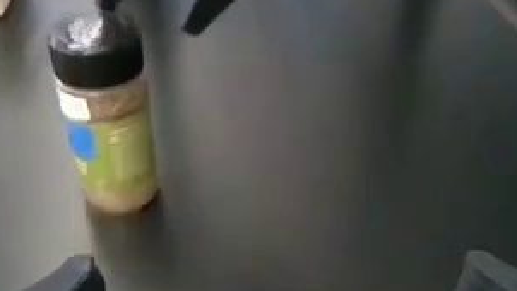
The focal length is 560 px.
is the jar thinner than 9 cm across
yes
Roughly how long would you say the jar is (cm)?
about 10.7 cm
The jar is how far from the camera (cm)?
about 26.9 cm
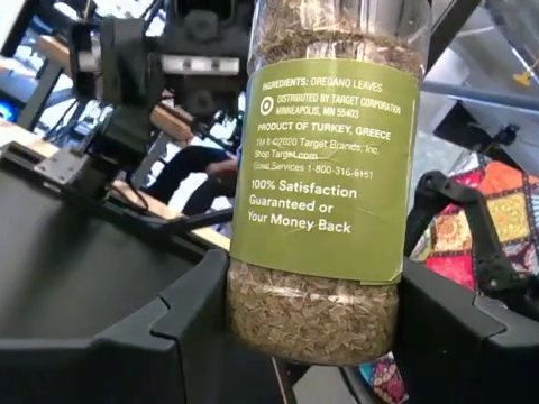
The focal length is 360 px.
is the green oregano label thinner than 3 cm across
no
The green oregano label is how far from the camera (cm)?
about 8.1 cm
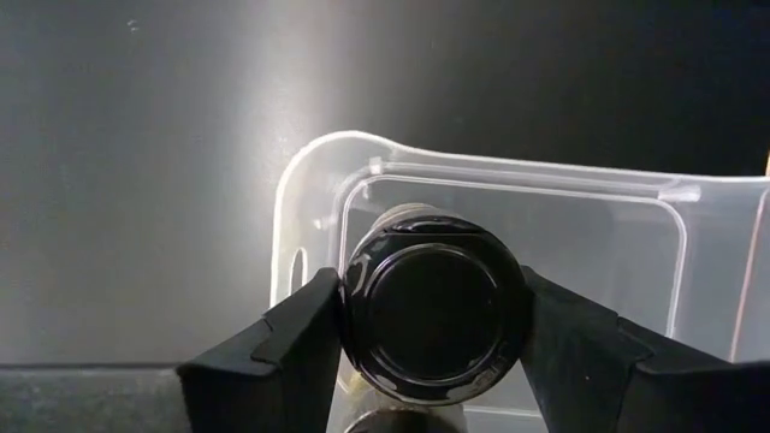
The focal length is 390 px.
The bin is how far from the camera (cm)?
about 20.5 cm
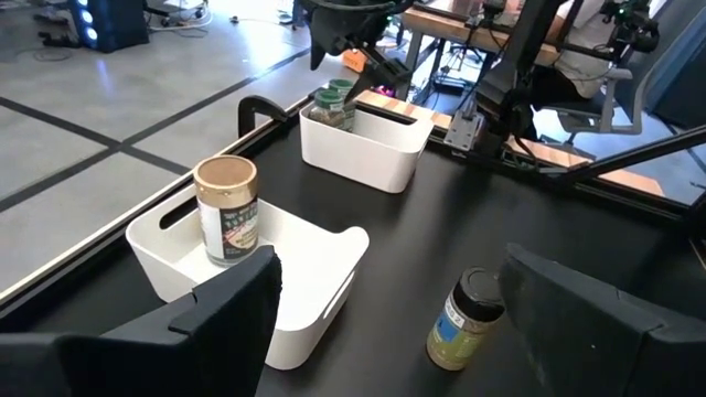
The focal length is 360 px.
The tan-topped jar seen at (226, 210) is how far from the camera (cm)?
about 34.2 cm
